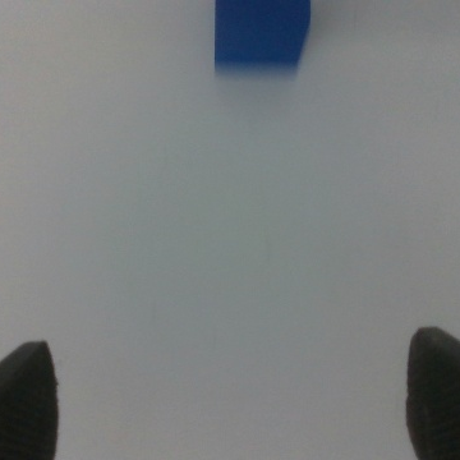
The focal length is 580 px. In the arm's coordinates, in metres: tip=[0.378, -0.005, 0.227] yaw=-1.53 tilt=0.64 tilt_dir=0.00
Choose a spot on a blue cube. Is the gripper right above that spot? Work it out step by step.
Blue cube: at (260, 32)
Going straight down, the gripper lands at: (224, 379)
Error right in the picture ≈ 0.026 m
Error up in the picture ≈ 0.177 m
Picture right, in the arm's axes = (cos(yaw), sin(yaw)) = (cos(-1.53), sin(-1.53)) = (0.041, -0.999)
Picture up, in the arm's axes = (-sin(yaw), cos(yaw)) = (0.999, 0.041)
Move = error right * picture right + error up * picture up = 0.026 * (0.041, -0.999) + 0.177 * (0.999, 0.041) = (0.178, -0.019) m
Goal = tip + move = (0.378, -0.005) + (0.178, -0.019) = (0.556, -0.024) m
Distance to move = sqrt(0.178^2 + (-0.019)^2) = 0.179 m
Lined up (within 0.02 m)? 0.179 >= 0.02, so no
